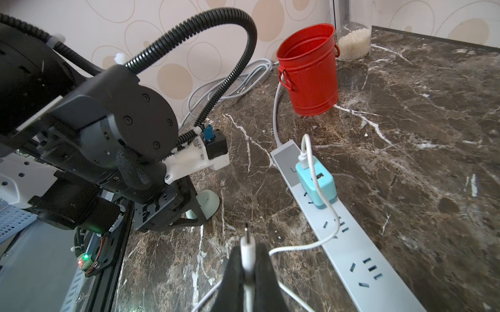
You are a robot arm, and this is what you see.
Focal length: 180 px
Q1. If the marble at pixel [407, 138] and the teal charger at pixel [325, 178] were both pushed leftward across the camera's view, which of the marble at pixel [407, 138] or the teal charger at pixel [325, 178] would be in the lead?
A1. the teal charger

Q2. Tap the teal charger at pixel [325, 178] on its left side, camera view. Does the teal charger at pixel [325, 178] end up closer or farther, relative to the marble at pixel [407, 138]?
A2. closer

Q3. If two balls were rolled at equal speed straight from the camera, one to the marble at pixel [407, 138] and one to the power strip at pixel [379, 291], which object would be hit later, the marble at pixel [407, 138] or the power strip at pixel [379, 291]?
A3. the marble

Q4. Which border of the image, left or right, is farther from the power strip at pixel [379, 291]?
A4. left

